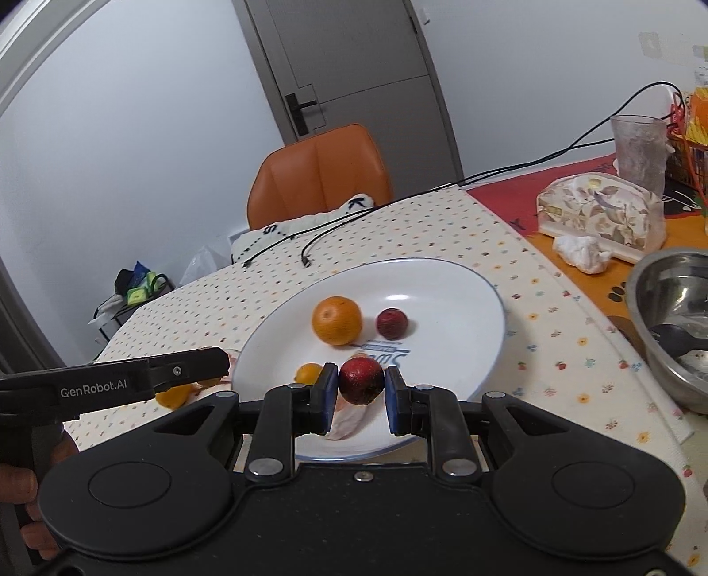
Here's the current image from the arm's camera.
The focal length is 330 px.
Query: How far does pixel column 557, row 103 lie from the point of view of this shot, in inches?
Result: The camera is 28.7 in from pixel column 557, row 103.
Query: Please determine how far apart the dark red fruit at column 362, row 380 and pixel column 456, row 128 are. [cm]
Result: 175.9 cm or so.
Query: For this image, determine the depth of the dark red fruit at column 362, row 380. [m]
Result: 0.129 m from the camera.
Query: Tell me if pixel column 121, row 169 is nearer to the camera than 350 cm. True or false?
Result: true
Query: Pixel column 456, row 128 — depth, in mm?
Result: The depth is 1552 mm.
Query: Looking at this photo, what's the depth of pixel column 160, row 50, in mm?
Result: Depth: 1185 mm.
